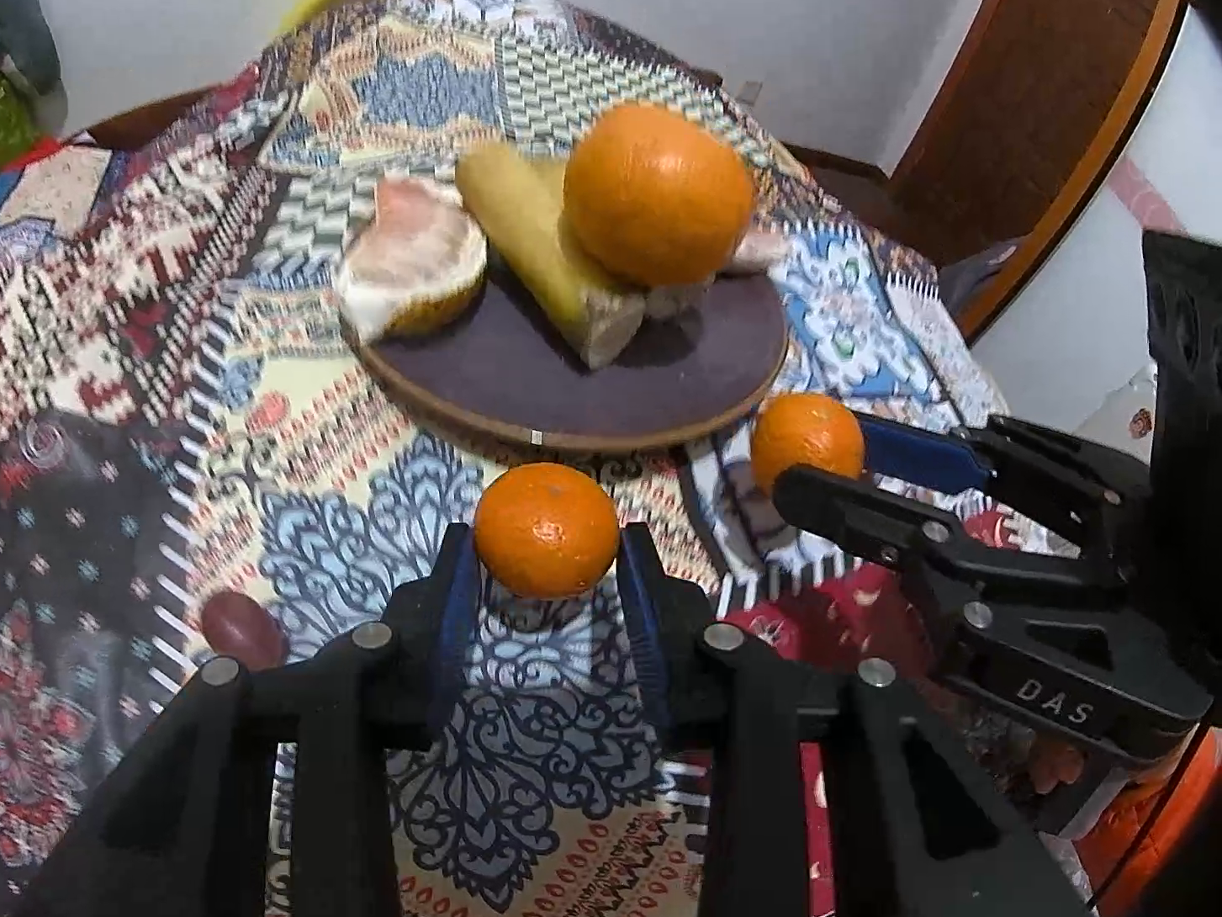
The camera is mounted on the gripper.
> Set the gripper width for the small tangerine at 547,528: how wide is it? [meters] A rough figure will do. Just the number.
0.03
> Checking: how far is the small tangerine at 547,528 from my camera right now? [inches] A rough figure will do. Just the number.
4
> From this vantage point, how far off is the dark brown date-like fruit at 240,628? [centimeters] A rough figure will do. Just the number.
11
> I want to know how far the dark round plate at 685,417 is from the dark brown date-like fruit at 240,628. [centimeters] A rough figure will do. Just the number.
15
